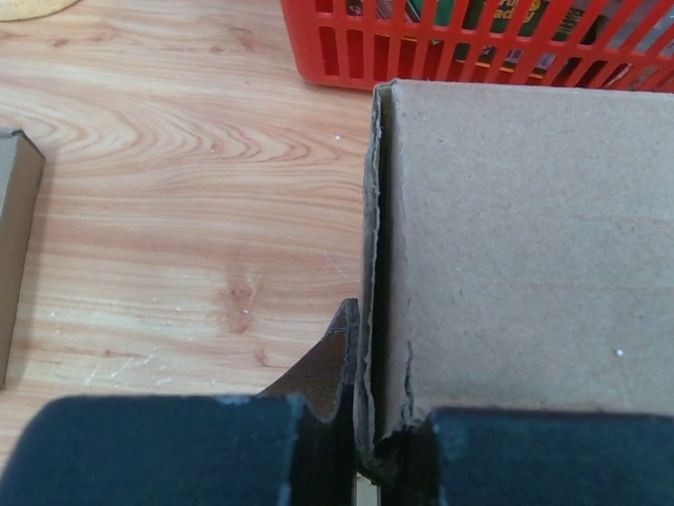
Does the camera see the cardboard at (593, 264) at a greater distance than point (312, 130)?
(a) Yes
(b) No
b
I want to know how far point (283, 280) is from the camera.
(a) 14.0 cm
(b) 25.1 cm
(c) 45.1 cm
b
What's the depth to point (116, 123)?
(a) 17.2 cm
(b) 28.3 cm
b
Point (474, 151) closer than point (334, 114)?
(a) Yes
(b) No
a
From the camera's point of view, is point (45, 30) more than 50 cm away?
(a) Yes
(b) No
b
